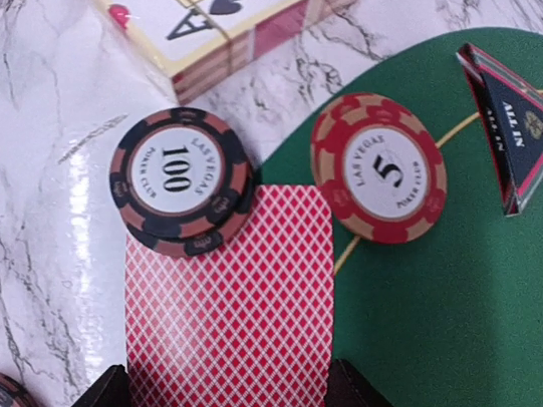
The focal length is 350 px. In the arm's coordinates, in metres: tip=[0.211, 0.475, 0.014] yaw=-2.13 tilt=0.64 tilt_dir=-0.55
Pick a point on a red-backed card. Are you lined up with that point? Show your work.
Red-backed card: pixel (230, 324)
Where the gripper would land, going straight down: (229, 384)
Offset right in the image: about 0.001 m
Offset up in the image: about 0.018 m
Image right, in the arm's axes = (cos(yaw), sin(yaw)) = (cos(-2.13), sin(-2.13)) = (-0.531, -0.848)
Image up, in the arm's axes = (-sin(yaw), cos(yaw)) = (0.848, -0.531)
Move = offset right * image right + offset up * image up = 0.001 * (-0.531, -0.848) + 0.018 * (0.848, -0.531) = (0.015, -0.010) m
Target = tip + move = (0.211, 0.475) + (0.015, -0.010) = (0.226, 0.465) m
Length of the move = sqrt(0.015^2 + (-0.010)^2) = 0.018 m
Lined up (within 0.02 m)? 0.018 < 0.02, so yes
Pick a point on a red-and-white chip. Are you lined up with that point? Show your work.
Red-and-white chip: pixel (377, 160)
Where the gripper would land, going straight down: (229, 384)
Offset right in the image: about 0.042 m
Offset up in the image: about 0.062 m
Image right, in the arm's axes = (cos(yaw), sin(yaw)) = (cos(-2.13), sin(-2.13)) = (-0.531, -0.848)
Image up, in the arm's axes = (-sin(yaw), cos(yaw)) = (0.848, -0.531)
Move = offset right * image right + offset up * image up = 0.042 * (-0.531, -0.848) + 0.062 * (0.848, -0.531) = (0.030, -0.069) m
Target = tip + move = (0.211, 0.475) + (0.030, -0.069) = (0.241, 0.406) m
Length of the move = sqrt(0.030^2 + (-0.069)^2) = 0.075 m
Lined up (within 0.02 m)? 0.075 >= 0.02, so no
